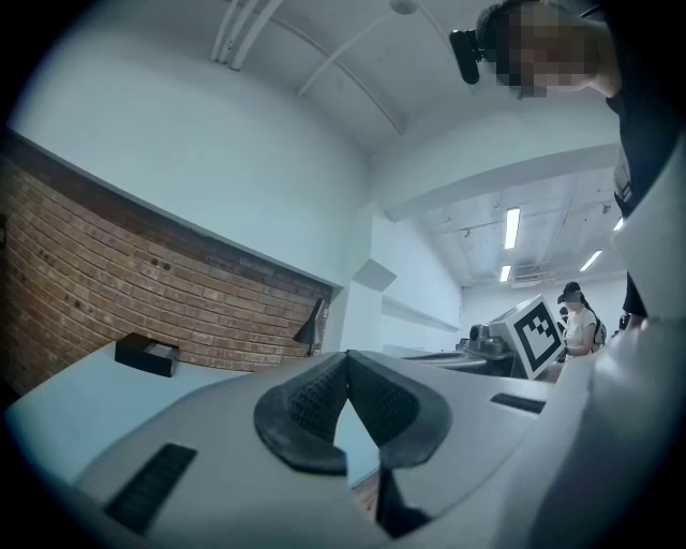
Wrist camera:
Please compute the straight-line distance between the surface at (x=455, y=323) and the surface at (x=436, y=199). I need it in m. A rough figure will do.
3.8 meters

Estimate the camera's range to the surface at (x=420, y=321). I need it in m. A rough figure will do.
2.5 meters

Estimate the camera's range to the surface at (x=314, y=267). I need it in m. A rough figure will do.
1.0 meters

